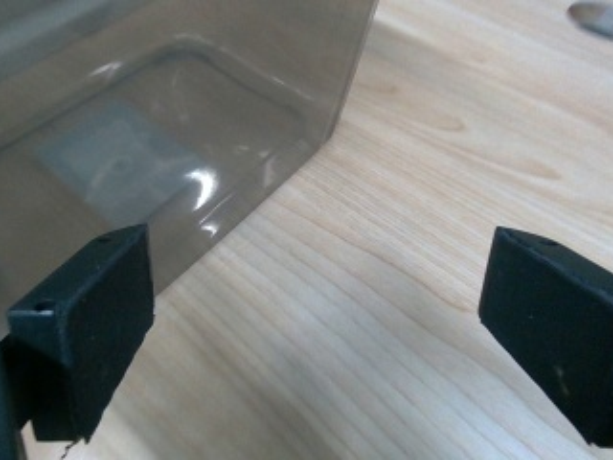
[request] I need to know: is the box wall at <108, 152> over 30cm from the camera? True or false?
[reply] False
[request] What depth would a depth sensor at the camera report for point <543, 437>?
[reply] ~14.3cm
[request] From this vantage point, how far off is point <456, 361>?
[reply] ~15.5cm
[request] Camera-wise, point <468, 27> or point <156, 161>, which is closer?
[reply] Point <156, 161>
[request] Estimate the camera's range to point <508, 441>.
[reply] ~14.2cm
